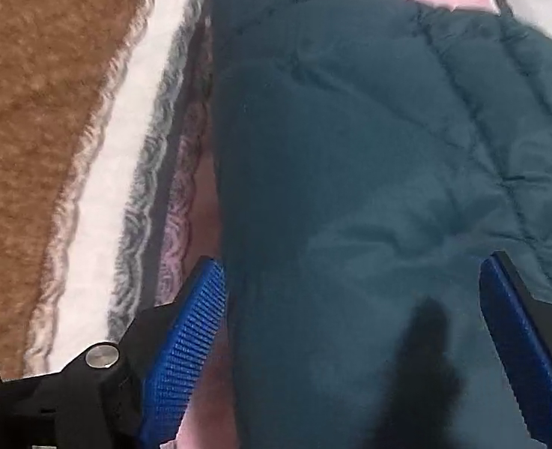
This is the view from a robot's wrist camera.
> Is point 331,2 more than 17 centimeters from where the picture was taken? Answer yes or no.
yes
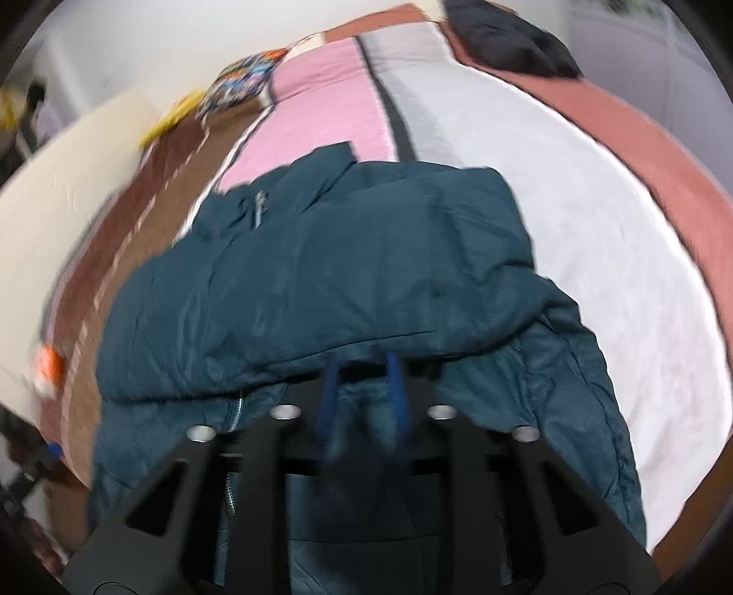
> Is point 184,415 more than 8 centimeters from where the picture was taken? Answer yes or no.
yes
